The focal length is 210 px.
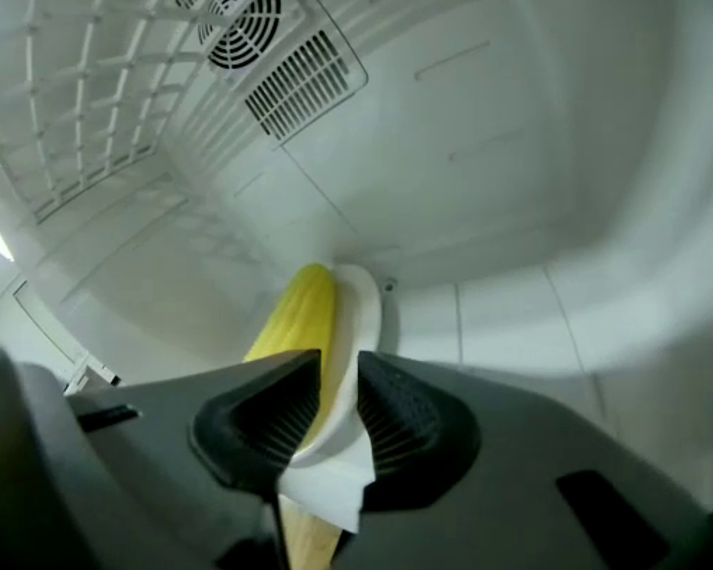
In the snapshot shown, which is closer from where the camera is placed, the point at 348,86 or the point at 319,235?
the point at 348,86

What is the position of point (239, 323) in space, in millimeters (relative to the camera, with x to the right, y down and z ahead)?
(-155, 55, 261)

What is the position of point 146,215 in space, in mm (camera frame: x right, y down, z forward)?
(-229, -69, 161)

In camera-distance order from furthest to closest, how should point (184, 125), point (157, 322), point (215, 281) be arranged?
point (215, 281)
point (157, 322)
point (184, 125)

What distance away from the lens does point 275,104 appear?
0.404 feet

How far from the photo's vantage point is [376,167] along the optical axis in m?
0.151

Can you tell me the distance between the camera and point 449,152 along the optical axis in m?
0.130

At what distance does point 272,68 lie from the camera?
10.1 centimetres

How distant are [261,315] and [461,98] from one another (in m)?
0.327

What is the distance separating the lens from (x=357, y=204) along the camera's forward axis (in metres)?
0.179

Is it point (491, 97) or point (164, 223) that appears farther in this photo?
point (164, 223)

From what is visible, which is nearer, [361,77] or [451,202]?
[361,77]

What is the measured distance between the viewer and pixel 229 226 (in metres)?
0.237

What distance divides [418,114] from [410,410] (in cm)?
16.7

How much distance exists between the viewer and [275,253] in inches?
10.01

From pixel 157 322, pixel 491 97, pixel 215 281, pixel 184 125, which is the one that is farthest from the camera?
pixel 215 281

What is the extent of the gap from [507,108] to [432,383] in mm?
169

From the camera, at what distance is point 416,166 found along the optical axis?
0.471ft

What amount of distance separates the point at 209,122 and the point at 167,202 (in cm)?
10.6

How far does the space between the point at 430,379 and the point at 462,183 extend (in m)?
0.145

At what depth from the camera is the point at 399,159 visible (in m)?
0.142

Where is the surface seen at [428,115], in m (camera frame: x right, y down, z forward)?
(0.052, -0.113, 0.114)

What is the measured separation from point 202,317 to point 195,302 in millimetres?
20
